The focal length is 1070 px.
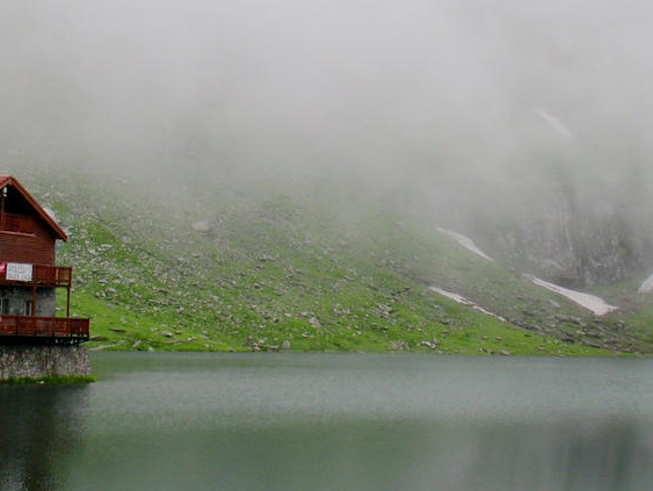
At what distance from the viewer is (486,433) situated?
56211 millimetres

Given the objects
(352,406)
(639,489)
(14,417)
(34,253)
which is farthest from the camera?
(34,253)

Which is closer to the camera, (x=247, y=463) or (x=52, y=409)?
(x=247, y=463)

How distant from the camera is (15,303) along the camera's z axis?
241 feet

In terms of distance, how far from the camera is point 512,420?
6314 centimetres

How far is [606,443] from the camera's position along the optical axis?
53700 mm

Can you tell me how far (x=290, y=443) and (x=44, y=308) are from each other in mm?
34718

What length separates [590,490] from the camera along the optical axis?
40.2 metres

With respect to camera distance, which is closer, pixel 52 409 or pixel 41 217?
pixel 52 409

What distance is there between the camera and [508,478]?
41910 millimetres

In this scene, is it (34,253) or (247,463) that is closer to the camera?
(247,463)

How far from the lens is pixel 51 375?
7173 centimetres

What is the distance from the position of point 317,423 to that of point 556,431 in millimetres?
13197

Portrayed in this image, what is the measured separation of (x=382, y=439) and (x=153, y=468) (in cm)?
1511

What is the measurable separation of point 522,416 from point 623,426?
20.8 ft

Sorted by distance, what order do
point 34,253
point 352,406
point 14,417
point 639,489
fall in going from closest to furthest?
point 639,489 < point 14,417 < point 352,406 < point 34,253

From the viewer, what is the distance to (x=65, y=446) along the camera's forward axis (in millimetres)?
43435

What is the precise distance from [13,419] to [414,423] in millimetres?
21620

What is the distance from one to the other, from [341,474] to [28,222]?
44.1m

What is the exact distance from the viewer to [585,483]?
41644 millimetres

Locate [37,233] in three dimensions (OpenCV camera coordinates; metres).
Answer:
(-21.40, -0.86, 78.77)

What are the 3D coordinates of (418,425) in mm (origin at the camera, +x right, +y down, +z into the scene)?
(4974, 9757, 58411)

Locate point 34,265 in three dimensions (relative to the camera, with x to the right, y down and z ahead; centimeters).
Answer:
(-2044, 137, 7441)
